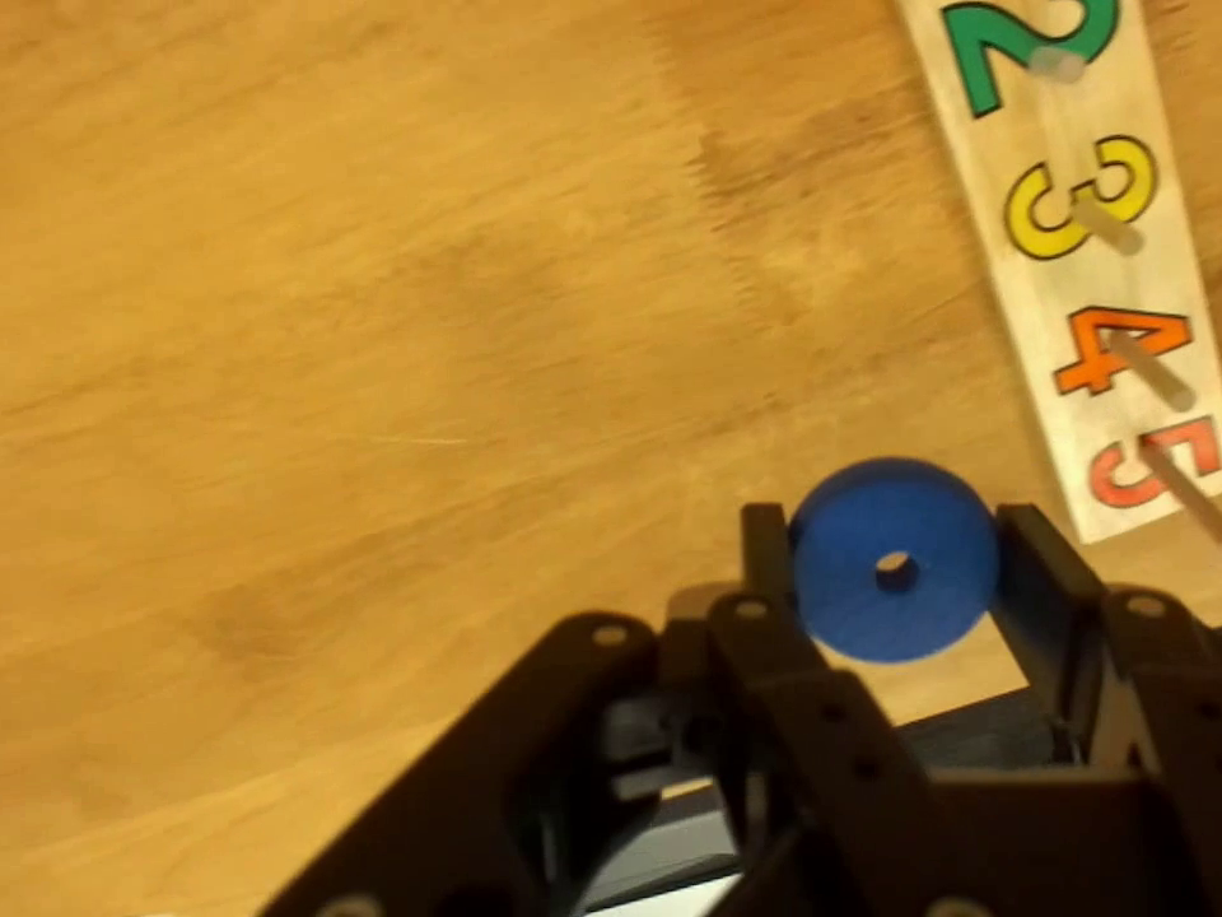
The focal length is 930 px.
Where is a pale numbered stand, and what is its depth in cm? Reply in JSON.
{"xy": [1097, 288], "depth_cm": 25.9}
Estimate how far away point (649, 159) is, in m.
0.248
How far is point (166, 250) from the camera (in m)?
0.253
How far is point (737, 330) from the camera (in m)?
0.270
